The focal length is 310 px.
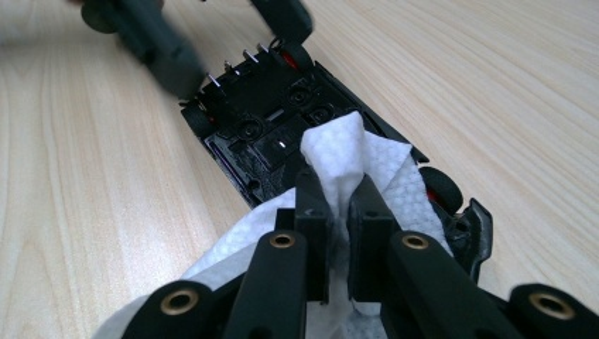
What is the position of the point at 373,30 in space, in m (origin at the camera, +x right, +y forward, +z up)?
(0.058, 0.238, 0.108)

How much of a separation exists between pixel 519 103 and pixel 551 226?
84 millimetres

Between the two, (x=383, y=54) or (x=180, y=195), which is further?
(x=383, y=54)

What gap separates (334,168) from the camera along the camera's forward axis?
3.50 inches

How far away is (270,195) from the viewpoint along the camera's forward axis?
12.2 centimetres

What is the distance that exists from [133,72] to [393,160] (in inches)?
7.72

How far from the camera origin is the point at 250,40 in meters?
0.235

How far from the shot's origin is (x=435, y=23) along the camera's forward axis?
0.796 ft

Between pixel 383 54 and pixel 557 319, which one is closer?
pixel 557 319

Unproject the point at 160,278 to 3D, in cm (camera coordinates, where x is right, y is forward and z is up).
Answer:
(-5.9, 12.9, -4.6)

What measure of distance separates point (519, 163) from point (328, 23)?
171mm

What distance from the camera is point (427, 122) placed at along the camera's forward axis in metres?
0.178

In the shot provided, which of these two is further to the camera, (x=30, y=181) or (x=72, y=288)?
(x=30, y=181)

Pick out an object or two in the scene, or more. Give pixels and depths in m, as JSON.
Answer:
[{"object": "wipe", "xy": [339, 151], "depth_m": 0.091}, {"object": "car", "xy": [276, 120], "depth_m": 0.150}]

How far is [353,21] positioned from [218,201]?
185mm

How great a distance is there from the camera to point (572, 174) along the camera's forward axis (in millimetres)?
154

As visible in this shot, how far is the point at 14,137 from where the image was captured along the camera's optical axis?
179mm

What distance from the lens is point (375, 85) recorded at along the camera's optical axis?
199 mm
